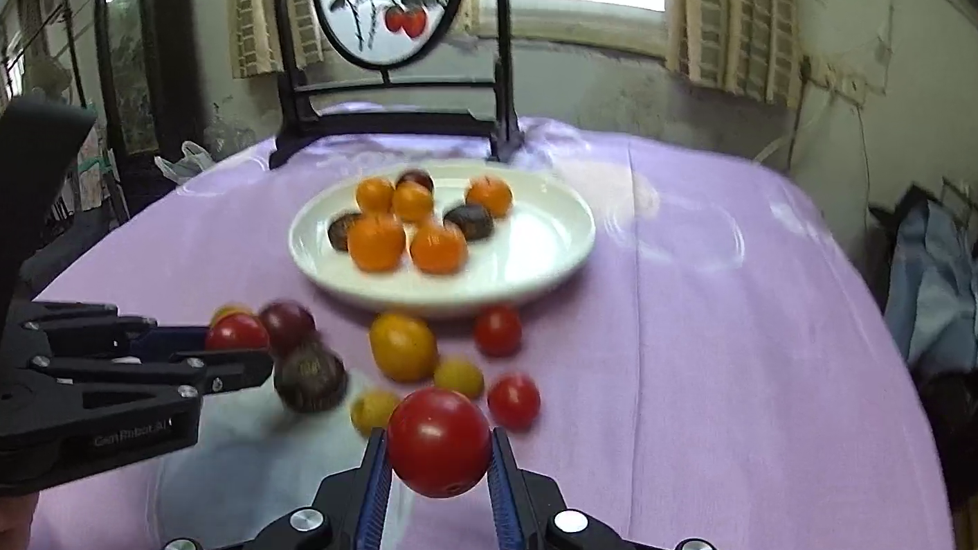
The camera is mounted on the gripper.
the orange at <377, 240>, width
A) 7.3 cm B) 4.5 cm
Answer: B
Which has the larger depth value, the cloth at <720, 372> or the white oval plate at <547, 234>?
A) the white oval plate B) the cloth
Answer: A
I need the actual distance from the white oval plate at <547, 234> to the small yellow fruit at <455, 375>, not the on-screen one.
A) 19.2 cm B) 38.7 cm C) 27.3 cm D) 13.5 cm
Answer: A
